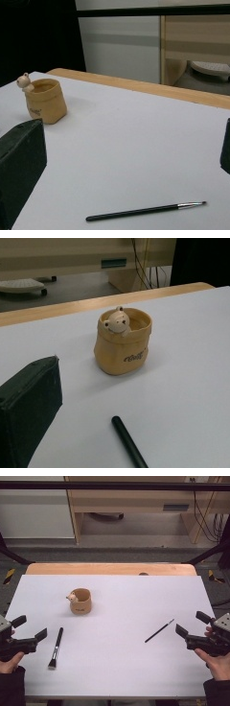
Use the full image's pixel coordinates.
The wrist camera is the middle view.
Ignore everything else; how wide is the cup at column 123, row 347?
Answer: ~2.9 in
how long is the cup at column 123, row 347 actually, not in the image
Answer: ~4.1 in
